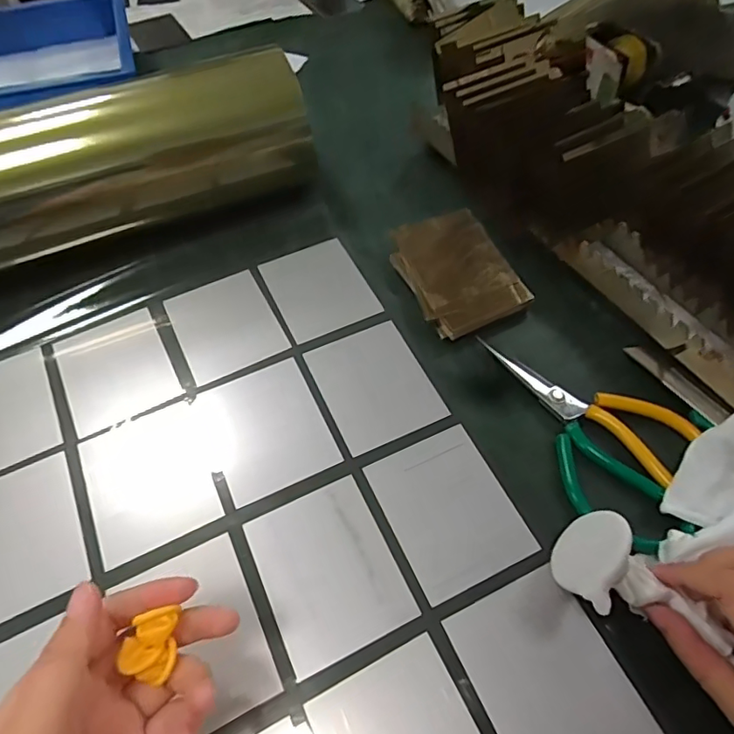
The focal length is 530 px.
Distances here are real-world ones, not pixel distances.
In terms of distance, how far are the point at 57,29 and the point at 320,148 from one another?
40.6cm

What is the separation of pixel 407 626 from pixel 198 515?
0.15 meters

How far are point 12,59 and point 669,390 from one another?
82.6 cm

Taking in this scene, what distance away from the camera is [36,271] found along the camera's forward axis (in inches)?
19.01

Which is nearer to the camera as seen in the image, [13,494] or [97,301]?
[13,494]

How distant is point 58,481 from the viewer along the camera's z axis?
1.208 ft

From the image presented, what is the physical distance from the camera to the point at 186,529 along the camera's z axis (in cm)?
35.0

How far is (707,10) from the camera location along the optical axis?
465 mm

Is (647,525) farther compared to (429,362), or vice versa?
(429,362)

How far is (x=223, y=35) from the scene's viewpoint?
27.41 inches

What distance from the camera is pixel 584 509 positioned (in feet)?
1.12

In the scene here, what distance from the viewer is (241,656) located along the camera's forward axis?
0.31m

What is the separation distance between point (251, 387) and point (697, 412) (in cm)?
32.7

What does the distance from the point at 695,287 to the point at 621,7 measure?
0.32m

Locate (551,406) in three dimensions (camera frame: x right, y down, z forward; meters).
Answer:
(0.135, 0.029, 0.385)

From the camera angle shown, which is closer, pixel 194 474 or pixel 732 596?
pixel 732 596

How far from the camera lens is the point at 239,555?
0.34 meters

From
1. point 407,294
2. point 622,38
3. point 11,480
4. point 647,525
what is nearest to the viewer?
point 647,525

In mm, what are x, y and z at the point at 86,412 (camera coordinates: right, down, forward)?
(-212, 35, 399)

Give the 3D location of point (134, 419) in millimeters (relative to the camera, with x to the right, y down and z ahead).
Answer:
(-174, 40, 395)

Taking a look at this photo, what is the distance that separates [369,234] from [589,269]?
0.637 ft

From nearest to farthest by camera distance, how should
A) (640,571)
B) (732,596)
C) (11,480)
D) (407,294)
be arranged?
(732,596) → (640,571) → (11,480) → (407,294)

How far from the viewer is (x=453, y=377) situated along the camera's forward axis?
40.4 centimetres
